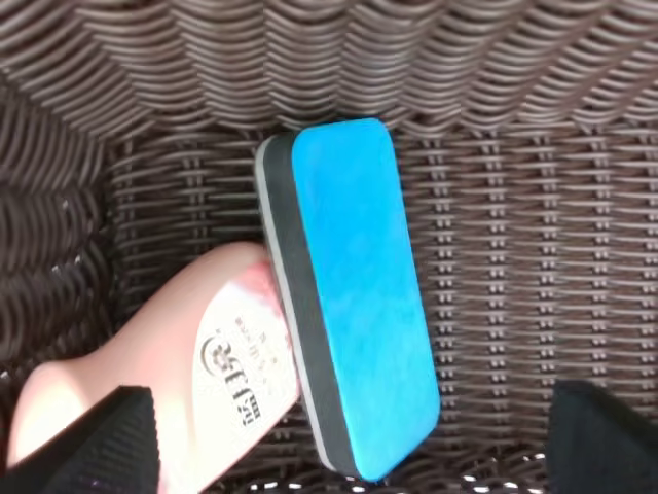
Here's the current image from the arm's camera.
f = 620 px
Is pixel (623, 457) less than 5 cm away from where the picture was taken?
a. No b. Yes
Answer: a
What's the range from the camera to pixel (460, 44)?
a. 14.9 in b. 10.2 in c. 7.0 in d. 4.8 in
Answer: c
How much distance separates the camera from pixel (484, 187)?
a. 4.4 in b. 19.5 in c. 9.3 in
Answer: c
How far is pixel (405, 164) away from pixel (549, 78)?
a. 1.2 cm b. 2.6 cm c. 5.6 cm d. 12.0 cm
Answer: c
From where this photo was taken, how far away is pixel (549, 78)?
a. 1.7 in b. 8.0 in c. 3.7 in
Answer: b
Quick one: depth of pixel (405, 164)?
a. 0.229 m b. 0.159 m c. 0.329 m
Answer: a
